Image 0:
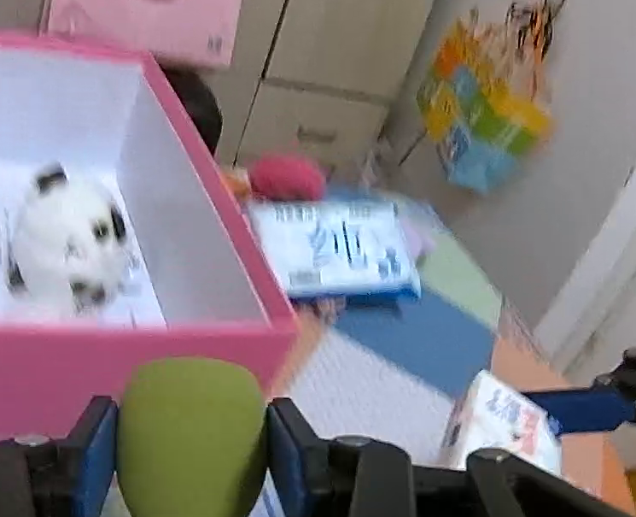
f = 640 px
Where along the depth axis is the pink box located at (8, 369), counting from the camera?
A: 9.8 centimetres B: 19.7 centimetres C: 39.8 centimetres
B
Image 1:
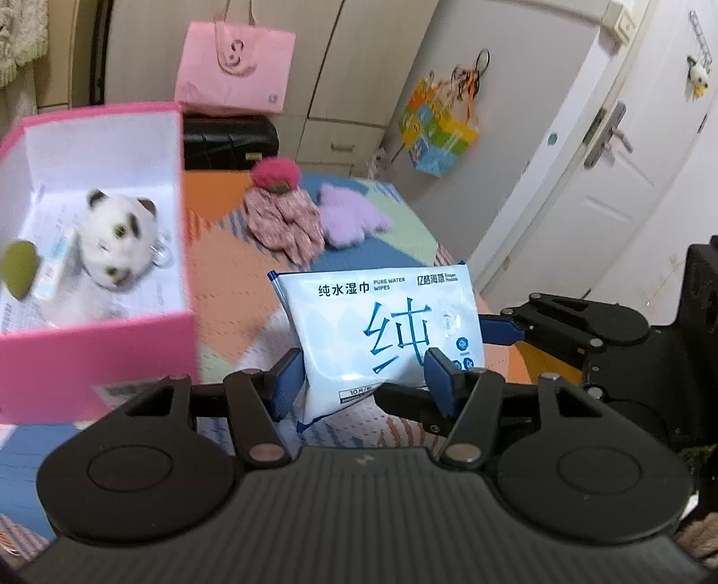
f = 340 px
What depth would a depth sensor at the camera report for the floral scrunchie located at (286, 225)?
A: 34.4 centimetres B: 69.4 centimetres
A
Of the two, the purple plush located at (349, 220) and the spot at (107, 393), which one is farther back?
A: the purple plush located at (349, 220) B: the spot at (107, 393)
A
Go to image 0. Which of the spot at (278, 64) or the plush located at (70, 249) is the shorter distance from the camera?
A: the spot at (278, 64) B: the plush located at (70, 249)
B
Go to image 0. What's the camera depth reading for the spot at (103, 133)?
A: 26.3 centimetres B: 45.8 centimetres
B
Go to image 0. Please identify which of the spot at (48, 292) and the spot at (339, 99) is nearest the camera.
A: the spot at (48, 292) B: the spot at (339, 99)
A
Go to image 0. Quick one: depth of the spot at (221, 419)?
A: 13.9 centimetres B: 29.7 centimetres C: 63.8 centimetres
A
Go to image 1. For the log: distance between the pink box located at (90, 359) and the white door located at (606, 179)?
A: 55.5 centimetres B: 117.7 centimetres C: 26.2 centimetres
B
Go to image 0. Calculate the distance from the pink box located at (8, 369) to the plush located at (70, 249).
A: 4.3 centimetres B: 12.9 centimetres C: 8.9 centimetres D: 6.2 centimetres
B
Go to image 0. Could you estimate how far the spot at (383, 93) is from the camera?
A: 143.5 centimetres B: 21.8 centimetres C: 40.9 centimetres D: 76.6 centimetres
A
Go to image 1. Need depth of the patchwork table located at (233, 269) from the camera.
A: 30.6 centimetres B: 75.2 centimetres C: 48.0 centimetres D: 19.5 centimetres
A
